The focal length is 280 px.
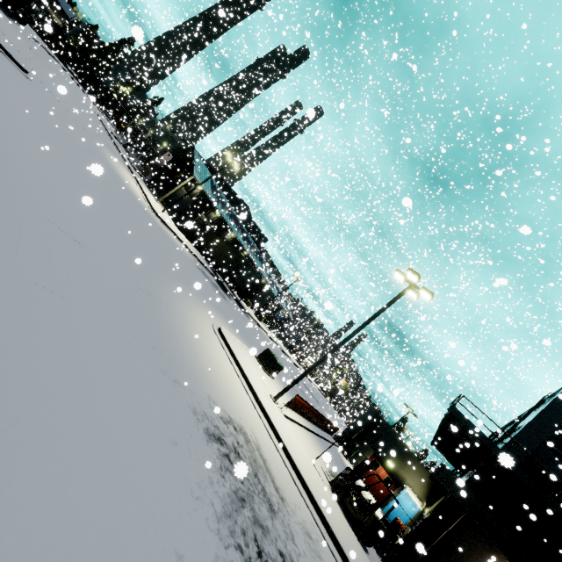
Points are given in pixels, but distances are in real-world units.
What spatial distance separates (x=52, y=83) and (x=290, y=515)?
3727cm

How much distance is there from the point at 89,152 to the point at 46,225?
1538cm

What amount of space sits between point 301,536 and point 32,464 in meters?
7.33

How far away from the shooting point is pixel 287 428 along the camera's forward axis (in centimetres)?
1316

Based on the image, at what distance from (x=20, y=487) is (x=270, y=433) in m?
9.43

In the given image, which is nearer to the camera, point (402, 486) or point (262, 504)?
point (262, 504)

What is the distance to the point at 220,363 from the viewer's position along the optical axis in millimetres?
11906

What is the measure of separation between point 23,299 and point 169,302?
6869 millimetres

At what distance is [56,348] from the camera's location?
176 inches

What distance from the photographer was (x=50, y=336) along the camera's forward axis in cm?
453

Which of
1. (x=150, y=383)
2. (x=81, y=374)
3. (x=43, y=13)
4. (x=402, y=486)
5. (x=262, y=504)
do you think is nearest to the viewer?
(x=81, y=374)

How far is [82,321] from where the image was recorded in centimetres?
551

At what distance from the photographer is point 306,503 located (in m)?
9.40

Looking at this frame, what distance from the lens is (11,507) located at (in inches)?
104

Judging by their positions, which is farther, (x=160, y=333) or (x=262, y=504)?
(x=160, y=333)

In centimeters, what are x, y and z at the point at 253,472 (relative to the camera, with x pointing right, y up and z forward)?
(-75, -517, 757)

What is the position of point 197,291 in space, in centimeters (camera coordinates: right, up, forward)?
(-554, -67, 1856)

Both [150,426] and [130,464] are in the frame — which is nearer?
[130,464]

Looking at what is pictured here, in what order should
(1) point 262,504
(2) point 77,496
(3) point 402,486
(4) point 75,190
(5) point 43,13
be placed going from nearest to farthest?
1. (2) point 77,496
2. (1) point 262,504
3. (4) point 75,190
4. (3) point 402,486
5. (5) point 43,13

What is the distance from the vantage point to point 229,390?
10555 millimetres

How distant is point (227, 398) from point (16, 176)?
8801mm

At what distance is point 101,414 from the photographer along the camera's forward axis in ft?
14.3

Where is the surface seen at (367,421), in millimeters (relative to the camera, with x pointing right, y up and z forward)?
(8402, -13691, 27297)
